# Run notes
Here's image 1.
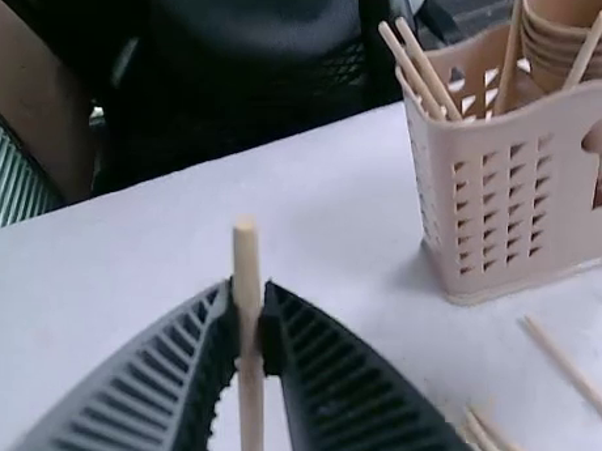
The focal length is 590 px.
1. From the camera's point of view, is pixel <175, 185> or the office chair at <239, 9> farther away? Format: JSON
{"value": "office chair at <239, 9>"}
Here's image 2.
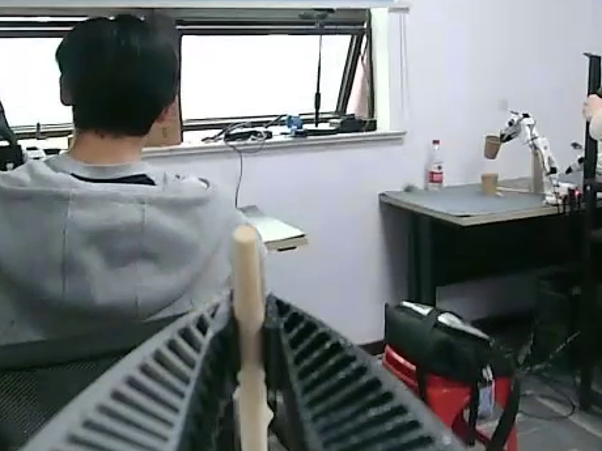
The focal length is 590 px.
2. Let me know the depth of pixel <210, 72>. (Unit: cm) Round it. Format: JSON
{"value_cm": 249}
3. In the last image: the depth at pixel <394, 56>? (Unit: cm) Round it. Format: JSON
{"value_cm": 262}
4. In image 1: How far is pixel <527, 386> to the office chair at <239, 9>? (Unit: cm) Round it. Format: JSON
{"value_cm": 51}
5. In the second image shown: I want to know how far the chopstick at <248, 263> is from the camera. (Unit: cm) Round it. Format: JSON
{"value_cm": 12}
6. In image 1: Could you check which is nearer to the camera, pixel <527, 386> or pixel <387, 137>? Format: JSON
{"value": "pixel <527, 386>"}
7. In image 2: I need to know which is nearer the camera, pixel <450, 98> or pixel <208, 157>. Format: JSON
{"value": "pixel <208, 157>"}
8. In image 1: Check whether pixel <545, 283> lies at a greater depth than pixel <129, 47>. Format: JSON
{"value": false}
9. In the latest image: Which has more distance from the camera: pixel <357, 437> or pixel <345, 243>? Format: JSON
{"value": "pixel <345, 243>"}
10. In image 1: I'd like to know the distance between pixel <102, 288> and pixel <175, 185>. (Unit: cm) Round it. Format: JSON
{"value_cm": 12}
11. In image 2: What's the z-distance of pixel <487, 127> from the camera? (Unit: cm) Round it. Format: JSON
{"value_cm": 285}
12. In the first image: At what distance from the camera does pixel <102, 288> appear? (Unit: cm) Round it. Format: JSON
{"value_cm": 49}
